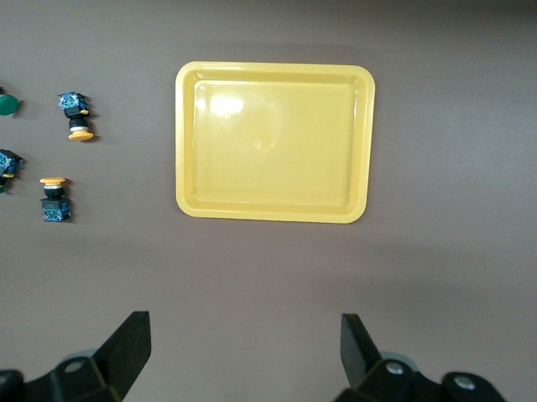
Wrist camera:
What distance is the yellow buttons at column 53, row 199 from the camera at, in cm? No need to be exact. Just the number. 59
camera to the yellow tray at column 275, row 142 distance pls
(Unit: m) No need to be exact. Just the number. 0.58
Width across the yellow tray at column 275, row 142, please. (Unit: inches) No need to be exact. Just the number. 13
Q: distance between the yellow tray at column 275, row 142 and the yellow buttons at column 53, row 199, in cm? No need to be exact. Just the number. 42
